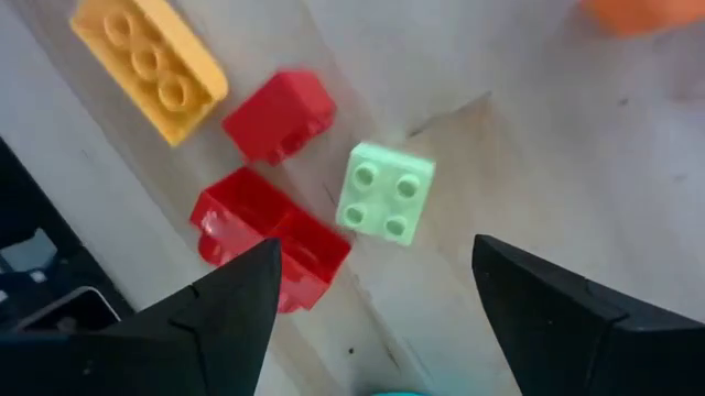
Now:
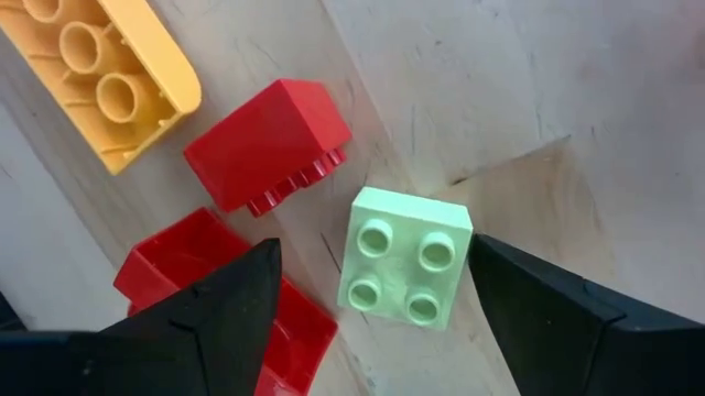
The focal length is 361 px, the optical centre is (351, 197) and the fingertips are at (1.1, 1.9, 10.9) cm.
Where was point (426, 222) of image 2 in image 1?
[401, 167]
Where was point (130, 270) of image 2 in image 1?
[202, 206]
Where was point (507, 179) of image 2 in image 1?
[450, 128]
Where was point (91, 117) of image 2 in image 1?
[156, 110]
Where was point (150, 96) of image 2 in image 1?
[194, 90]
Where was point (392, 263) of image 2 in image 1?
[375, 194]
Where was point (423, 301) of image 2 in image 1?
[395, 223]
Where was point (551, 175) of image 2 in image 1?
[481, 123]
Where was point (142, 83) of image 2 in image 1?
[188, 82]
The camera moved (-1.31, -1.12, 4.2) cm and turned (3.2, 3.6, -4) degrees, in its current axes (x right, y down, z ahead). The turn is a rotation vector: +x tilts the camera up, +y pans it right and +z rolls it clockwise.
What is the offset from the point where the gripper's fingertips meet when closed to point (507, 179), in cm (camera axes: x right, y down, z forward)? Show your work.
Match in image 1: (450, 128)
Lens distortion: small
Without the rotation = (450, 128) rotated by (-3.2, -3.6, 4) degrees = (429, 156)
Parallax in x = 429 - 507 = -78 px
Pixels from centre = 429 - 351 = 78 px
Depth = (focal length * move right - pixels from centre * move ahead) / parallax = (361 * (-1.31) - 78 * 4.2) / (-78) = (-472.91 - 327.6) / (-78) = -800.51 / (-78) = 10.3 cm
Right of the camera = (x - centre x) * depth / focal length = (507 - 351) * 10.3 / 361 = 4.5 cm
Down from the camera = (y - centre y) * depth / focal length = (179 - 197) * 10.3 / 361 = -0.5 cm
Offset = (right, down, depth) - fingertips = (4.5, -0.5, 10.3) - (1.1, 1.9, 10.9) = (3.4, -2.4, -0.6) cm
Is that point where the fingertips would close? no
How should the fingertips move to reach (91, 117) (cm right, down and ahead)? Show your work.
Match in image 1: (156, 110)
Lens distortion: small
Without the rotation = (156, 110) rotated by (-3.2, -3.6, 4) degrees = (135, 114)
Parallax in x = 135 - 91 = 44 px
Pixels from centre = 135 - 351 = -216 px
Depth = (focal length * move right - pixels from centre * move ahead) / parallax = (361 * (-1.31) - (-216) * 4.2) / 44 = (-472.91 - (-907.2)) / 44 = 434.29 / 44 = 9.9 cm
Right of the camera = (x - centre x) * depth / focal length = (91 - 351) * 9.9 / 361 = -7.1 cm
Down from the camera = (y - centre y) * depth / focal length = (117 - 197) * 9.9 / 361 = -2.2 cm
Offset = (right, down, depth) - fingertips = (-7.1, -2.2, 9.9) - (1.1, 1.9, 10.9) = (-8.2, -4.1, -1.0) cm
Is that point where the fingertips would close? no
